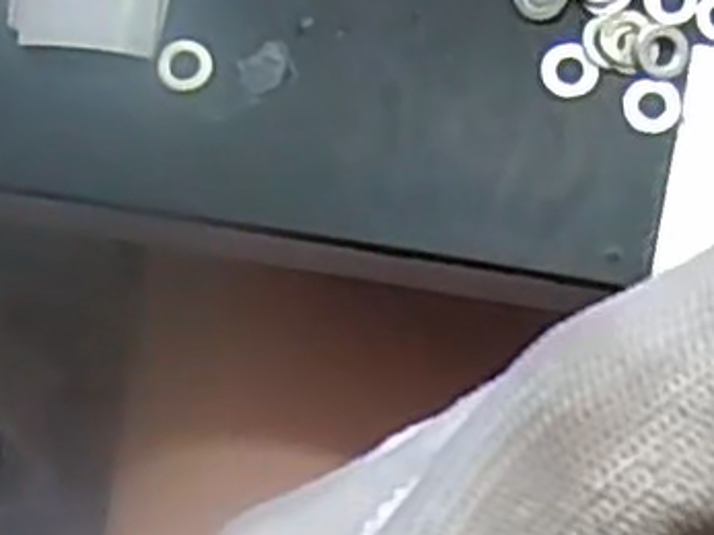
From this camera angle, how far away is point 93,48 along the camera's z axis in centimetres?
29.3

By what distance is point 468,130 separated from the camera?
282 millimetres

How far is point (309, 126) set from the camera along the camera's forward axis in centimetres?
28.8

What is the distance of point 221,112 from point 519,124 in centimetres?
6.4

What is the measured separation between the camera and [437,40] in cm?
28.9

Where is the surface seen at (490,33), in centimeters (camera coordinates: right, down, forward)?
(3.0, -5.0, 28.7)

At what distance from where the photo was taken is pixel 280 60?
292mm

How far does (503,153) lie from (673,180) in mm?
37

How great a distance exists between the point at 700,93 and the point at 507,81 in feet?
0.14

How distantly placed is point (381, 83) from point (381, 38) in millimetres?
10

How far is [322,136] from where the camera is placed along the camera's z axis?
287mm

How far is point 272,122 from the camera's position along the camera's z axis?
0.950ft

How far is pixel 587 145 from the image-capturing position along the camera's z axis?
0.907 ft

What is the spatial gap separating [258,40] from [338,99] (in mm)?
22

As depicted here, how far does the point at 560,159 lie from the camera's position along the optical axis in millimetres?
277

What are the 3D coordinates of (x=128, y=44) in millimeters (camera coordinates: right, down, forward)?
(-48, -47, 293)

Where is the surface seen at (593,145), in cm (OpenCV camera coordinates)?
(5.0, -2.6, 27.6)
